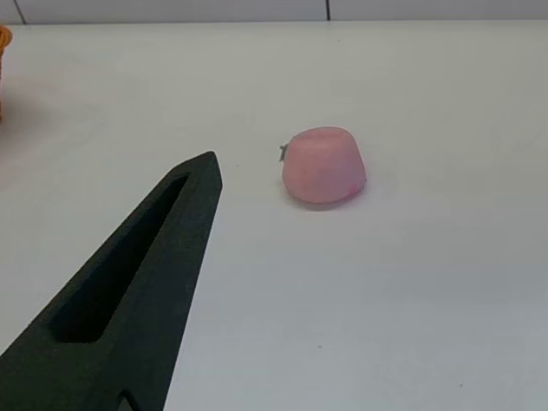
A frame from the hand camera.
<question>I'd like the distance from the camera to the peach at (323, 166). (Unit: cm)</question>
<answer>42.5 cm</answer>
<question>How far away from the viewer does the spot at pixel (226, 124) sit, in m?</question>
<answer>0.543 m</answer>
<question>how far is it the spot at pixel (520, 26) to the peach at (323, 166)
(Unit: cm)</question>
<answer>39.3 cm</answer>
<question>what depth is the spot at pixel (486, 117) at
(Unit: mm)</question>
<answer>510 mm</answer>
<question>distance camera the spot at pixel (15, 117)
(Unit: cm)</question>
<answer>59.4 cm</answer>
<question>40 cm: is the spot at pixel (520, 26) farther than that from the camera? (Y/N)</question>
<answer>Y</answer>
